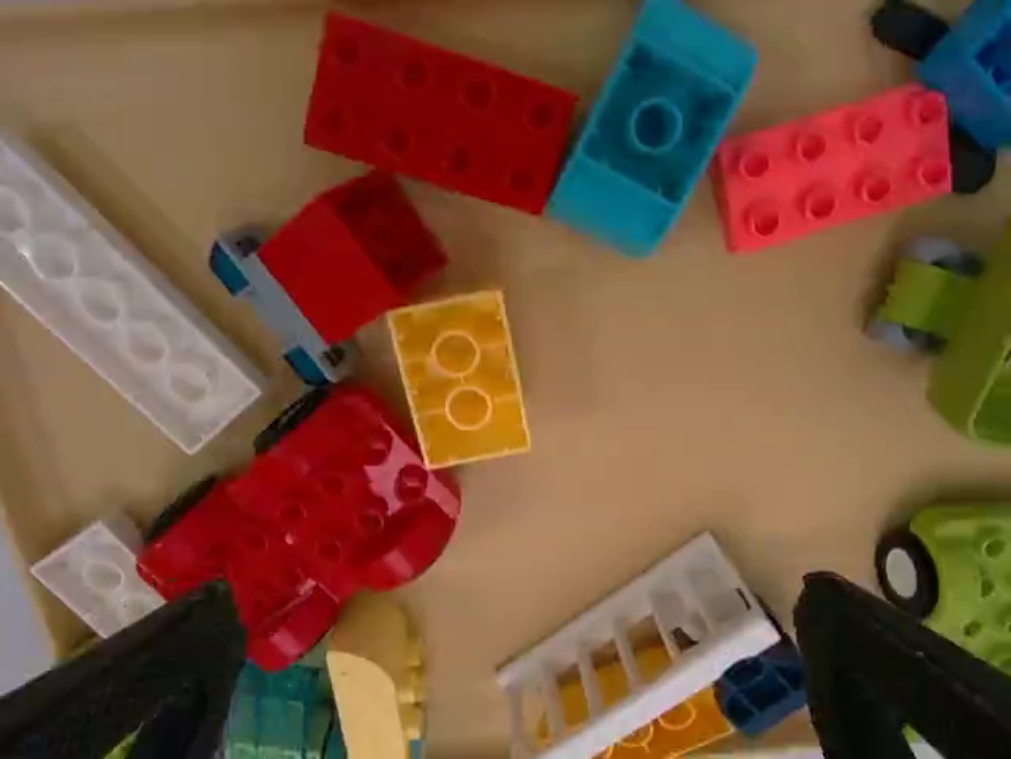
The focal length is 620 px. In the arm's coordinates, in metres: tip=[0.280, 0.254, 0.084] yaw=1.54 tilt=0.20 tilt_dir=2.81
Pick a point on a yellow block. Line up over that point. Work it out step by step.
Yellow block: pixel (460, 381)
Where the gripper would land: (502, 420)
Error right in the image ≈ -0.011 m
Error up in the image ≈ 0.013 m
Image right, in the arm's axes = (cos(yaw), sin(yaw)) = (cos(1.54), sin(1.54)) = (0.031, 1.000)
Image up, in the arm's axes = (-sin(yaw), cos(yaw)) = (-1.000, 0.031)
Move = error right * image right + error up * image up = -0.011 * (0.031, 1.000) + 0.013 * (-1.000, 0.031) = (-0.013, -0.011) m
New position = tip + move = (0.280, 0.254) + (-0.013, -0.011) = (0.267, 0.243) m
Distance to move = sqrt((-0.013)^2 + (-0.011)^2) = 0.017 m
Lined up already (within 0.02 m)? 0.017 < 0.02, so yes
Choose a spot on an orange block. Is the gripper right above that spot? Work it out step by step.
Orange block: pixel (672, 726)
Where the gripper would land: (502, 420)
Error right in the image ≈ 0.059 m
Error up in the image ≈ -0.116 m
Image right, in the arm's axes = (cos(yaw), sin(yaw)) = (cos(1.54), sin(1.54)) = (0.031, 1.000)
Image up, in the arm's axes = (-sin(yaw), cos(yaw)) = (-1.000, 0.031)
Move = error right * image right + error up * image up = 0.059 * (0.031, 1.000) + (-0.116) * (-1.000, 0.031) = (0.118, 0.055) m
New position = tip + move = (0.280, 0.254) + (0.118, 0.055) = (0.398, 0.309) m
Distance to move = sqrt(0.118^2 + 0.055^2) = 0.130 m
Lined up (within 0.02 m)? 0.130 >= 0.02, so no
